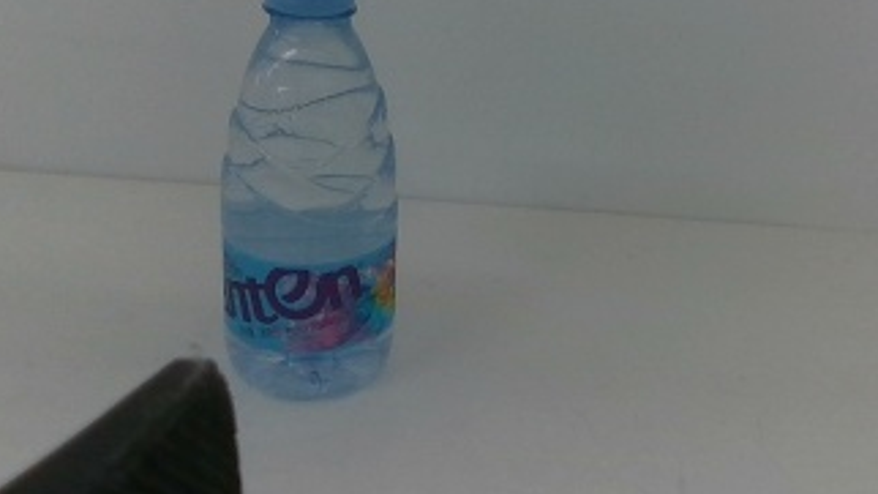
Would a 500 mm advance of the TCP along its approach vector fall short of the bottle @ (312, 208)? Return JSON.
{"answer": false}
Sideways adjustment for the bottle @ (312, 208)? Measure in mm. Return JSON. Use signs: + is right.
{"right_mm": -94}
